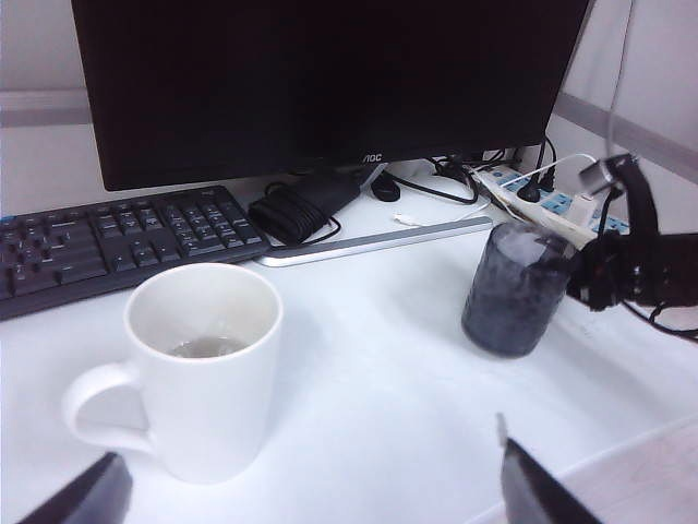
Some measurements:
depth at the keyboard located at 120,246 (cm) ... 47
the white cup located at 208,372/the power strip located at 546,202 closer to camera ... white cup
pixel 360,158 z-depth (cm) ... 54
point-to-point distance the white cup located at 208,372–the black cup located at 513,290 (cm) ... 25
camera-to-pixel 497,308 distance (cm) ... 42
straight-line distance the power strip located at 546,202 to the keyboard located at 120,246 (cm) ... 61
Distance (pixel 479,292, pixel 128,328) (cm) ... 28
